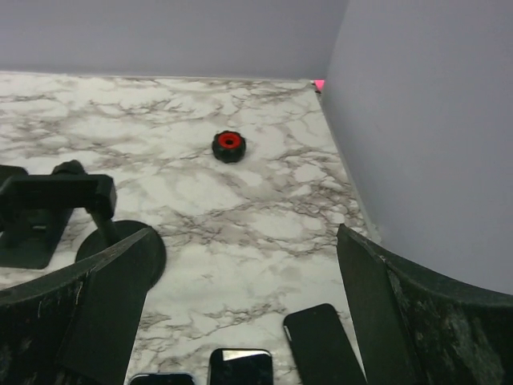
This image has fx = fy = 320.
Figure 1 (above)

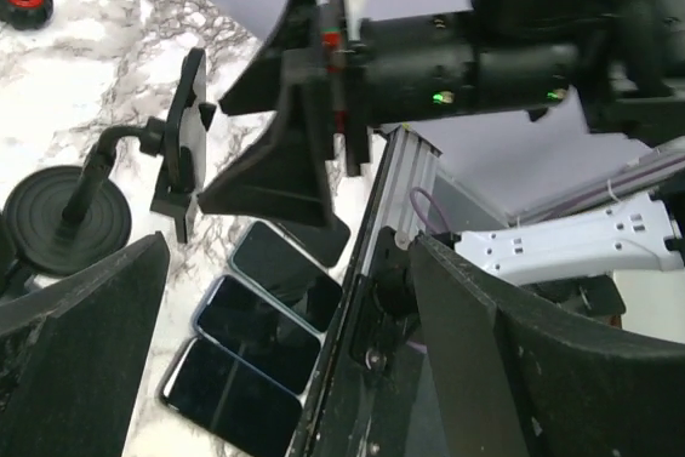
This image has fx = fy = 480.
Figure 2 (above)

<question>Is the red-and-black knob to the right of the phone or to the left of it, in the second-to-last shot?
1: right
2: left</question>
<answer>2</answer>
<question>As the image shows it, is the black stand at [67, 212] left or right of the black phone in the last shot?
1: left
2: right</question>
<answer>1</answer>
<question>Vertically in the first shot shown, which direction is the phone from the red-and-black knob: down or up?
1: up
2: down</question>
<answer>2</answer>
